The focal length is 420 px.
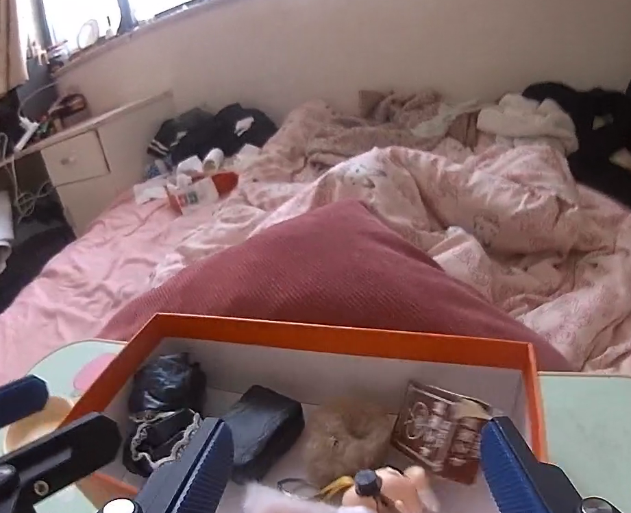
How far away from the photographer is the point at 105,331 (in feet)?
1.393

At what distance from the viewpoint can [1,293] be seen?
141.1cm

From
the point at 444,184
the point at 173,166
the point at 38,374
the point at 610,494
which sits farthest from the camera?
the point at 173,166

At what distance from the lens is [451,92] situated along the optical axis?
3.900ft

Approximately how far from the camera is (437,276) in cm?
37.7

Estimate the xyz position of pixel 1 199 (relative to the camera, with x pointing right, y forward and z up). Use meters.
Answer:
(-1.502, 1.607, 0.325)

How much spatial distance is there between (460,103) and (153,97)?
1.120 meters

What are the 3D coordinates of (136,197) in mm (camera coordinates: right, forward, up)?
(-616, 1366, 214)

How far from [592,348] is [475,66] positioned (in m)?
0.982

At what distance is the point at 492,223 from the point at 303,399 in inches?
17.74

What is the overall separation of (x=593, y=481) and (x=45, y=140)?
2008mm

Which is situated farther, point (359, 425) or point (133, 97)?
point (133, 97)

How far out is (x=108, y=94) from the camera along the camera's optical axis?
1687 millimetres

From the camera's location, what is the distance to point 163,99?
1.538 m

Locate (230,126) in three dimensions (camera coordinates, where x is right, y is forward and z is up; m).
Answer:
(-0.295, 1.397, 0.450)

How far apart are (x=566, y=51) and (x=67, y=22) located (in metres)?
2.237

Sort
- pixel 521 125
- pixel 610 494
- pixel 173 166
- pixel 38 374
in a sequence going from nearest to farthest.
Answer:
pixel 610 494 → pixel 38 374 → pixel 521 125 → pixel 173 166

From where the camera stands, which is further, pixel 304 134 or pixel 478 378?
pixel 304 134

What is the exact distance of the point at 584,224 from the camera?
642 millimetres

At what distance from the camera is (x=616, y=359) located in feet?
1.363

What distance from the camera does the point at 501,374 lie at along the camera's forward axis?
21.7 cm

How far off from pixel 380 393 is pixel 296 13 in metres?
1.354

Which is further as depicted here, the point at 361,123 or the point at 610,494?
the point at 361,123
